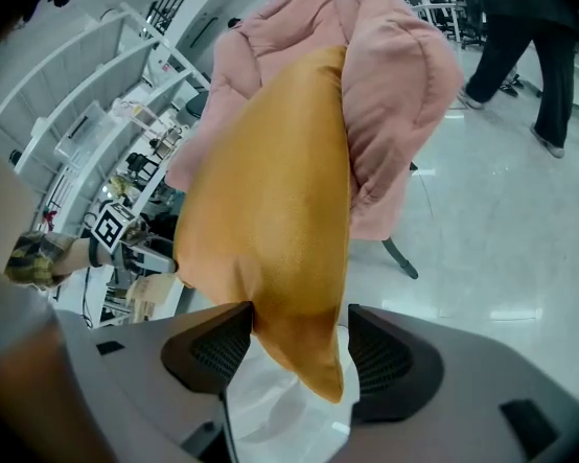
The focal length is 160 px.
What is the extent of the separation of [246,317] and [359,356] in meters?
0.072

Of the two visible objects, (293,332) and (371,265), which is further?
(371,265)

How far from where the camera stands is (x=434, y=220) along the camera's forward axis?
1.583ft

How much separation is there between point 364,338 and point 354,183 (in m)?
0.152

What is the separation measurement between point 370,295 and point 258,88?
2.840 feet

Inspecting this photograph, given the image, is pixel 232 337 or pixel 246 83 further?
pixel 246 83

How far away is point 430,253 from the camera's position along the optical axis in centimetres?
45.0

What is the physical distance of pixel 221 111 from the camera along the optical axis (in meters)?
0.414

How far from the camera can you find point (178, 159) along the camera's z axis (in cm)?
37.5

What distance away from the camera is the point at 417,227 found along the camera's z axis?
51.5cm

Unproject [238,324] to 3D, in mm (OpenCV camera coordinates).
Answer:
(-30, 55, 84)

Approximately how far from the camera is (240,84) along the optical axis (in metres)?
0.432

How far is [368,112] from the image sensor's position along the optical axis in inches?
3.94

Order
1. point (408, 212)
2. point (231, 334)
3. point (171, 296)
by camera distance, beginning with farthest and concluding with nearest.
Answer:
point (171, 296), point (408, 212), point (231, 334)

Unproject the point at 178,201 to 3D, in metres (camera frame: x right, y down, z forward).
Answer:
(-1.194, -0.316, 1.489)

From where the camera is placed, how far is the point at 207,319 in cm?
6.8

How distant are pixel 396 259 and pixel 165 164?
132.0 cm

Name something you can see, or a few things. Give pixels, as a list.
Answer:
- pink chair [391, 90]
- cushion [276, 205]
